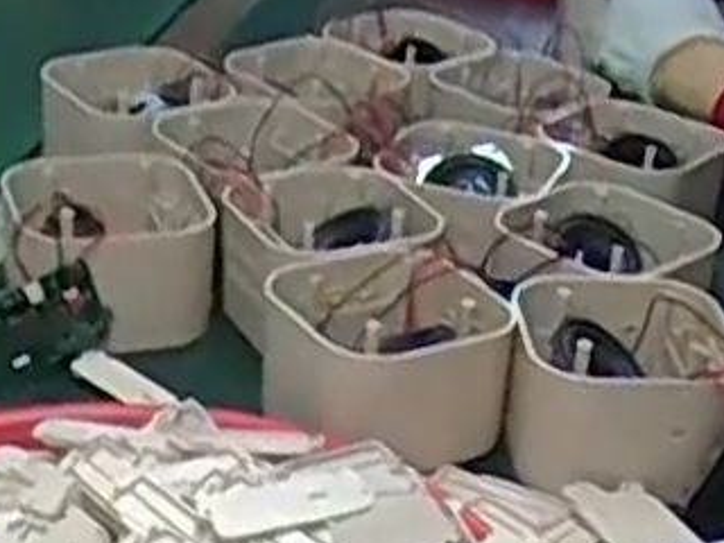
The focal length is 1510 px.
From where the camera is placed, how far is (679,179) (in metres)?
0.738

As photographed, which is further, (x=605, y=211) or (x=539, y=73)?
(x=539, y=73)

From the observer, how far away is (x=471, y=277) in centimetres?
64.8

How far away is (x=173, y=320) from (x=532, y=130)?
227 millimetres

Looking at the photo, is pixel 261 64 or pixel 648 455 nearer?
pixel 648 455

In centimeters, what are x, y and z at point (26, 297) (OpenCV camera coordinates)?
(-14.1, 1.1, 63.6)

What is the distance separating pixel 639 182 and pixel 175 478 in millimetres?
331

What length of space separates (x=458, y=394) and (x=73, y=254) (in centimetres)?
17.5

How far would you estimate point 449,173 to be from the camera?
78.3 centimetres

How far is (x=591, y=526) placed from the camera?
0.562 m

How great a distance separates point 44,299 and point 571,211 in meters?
0.248

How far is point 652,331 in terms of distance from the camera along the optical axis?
63.1 cm

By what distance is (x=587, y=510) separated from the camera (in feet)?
1.855

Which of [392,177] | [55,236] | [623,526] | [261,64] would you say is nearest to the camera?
[623,526]

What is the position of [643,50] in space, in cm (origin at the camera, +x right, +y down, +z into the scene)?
(18.1, -14.1, 97.6)

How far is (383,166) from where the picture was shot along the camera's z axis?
741 mm

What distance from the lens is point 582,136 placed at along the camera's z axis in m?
0.804

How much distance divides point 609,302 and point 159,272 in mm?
198

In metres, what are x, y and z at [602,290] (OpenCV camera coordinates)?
(0.104, 0.008, 0.650)

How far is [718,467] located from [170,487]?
21.7cm

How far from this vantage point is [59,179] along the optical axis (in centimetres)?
70.2

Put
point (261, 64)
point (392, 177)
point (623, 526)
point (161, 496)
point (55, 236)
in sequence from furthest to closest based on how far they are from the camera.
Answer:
point (261, 64), point (392, 177), point (55, 236), point (623, 526), point (161, 496)

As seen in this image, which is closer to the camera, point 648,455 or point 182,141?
point 648,455
